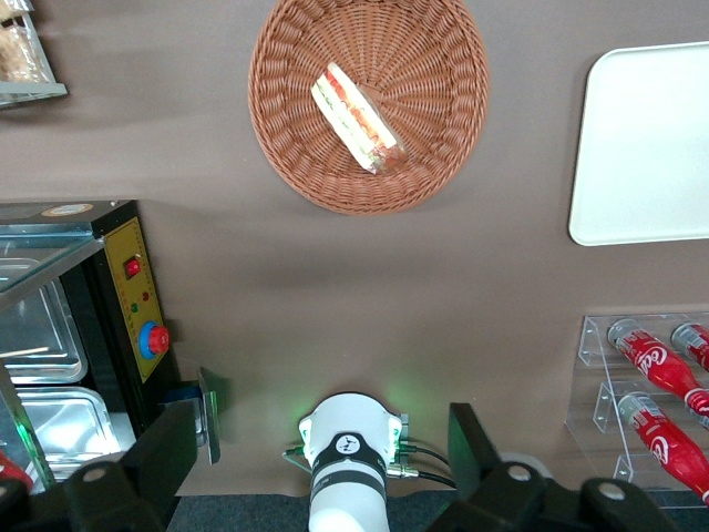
xyz of the sandwich relative to the camera, in mm, axes x forward, y right, z down.

(497, 0, -177)

